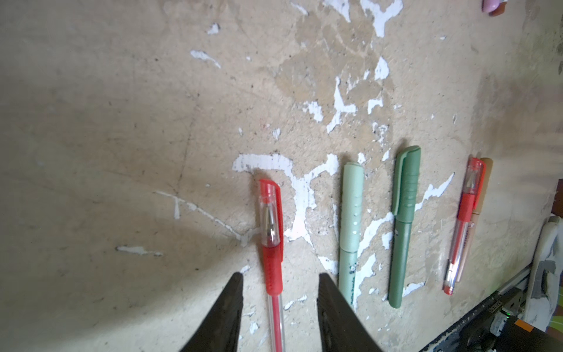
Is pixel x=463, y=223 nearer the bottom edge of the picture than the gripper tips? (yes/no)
no
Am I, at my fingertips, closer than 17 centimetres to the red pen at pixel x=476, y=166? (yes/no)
no
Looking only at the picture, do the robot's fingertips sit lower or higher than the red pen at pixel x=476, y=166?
lower
